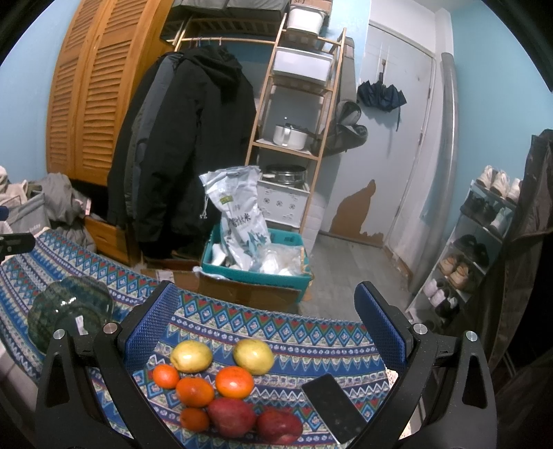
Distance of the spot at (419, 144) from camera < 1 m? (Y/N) N
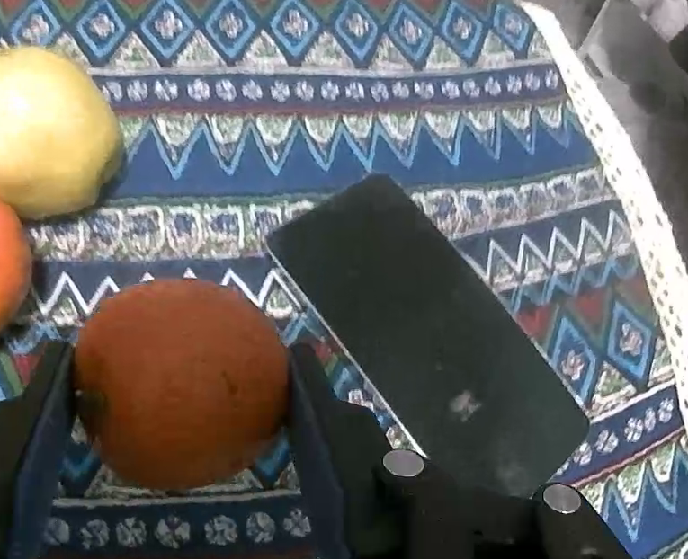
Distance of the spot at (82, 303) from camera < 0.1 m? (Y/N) N
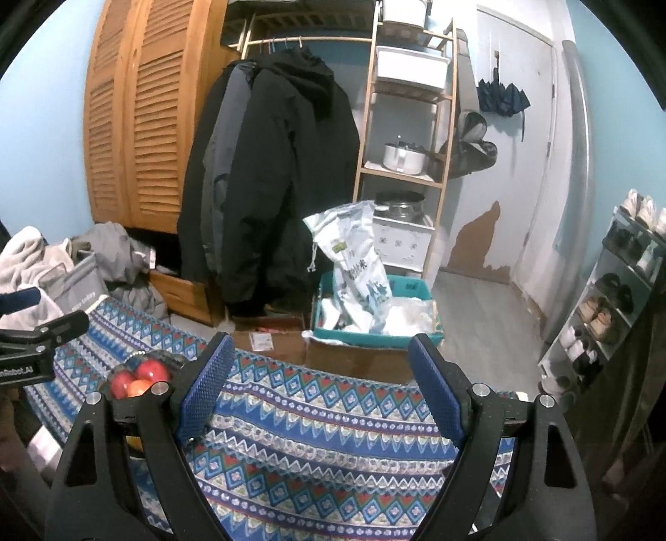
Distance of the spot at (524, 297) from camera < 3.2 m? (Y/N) Y
